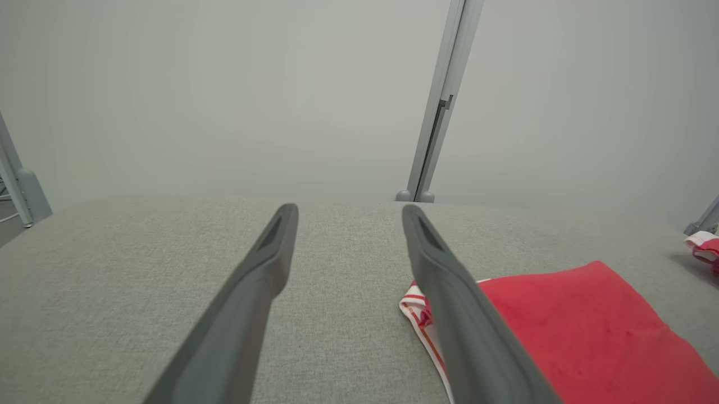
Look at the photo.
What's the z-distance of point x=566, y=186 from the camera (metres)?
0.813m
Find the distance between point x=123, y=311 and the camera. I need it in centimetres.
21.9cm
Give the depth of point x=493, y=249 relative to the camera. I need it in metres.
0.349m
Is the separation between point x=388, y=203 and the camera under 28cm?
no
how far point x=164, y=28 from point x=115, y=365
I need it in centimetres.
63.0cm
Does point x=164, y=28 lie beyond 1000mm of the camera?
no
